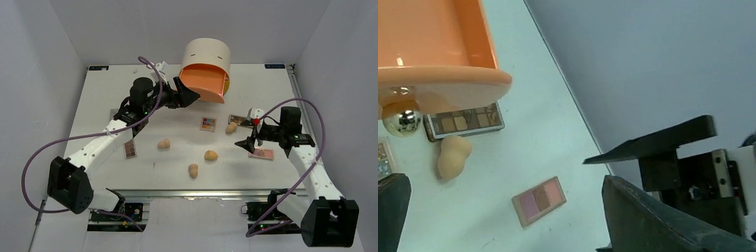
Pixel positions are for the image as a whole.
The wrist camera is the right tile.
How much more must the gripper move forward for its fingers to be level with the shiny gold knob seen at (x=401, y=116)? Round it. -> Looking down the gripper's axis, the fingertips are behind the shiny gold knob seen at (x=401, y=116) by 6 centimetres.
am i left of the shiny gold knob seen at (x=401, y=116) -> no
